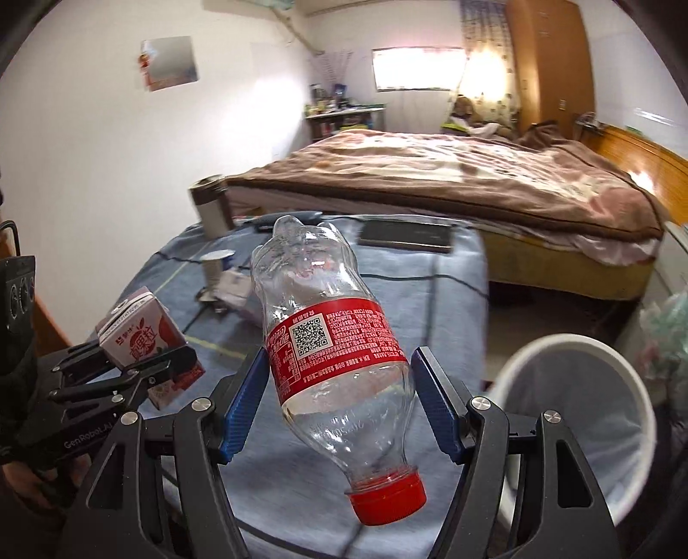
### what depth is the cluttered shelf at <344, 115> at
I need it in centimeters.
224.8 centimeters

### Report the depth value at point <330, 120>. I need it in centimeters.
232.9 centimeters

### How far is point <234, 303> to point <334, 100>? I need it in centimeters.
281.1 centimeters

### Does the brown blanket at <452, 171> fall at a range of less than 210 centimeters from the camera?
Yep

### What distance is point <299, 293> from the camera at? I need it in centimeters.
11.0 centimeters

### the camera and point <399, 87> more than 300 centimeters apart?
Nope

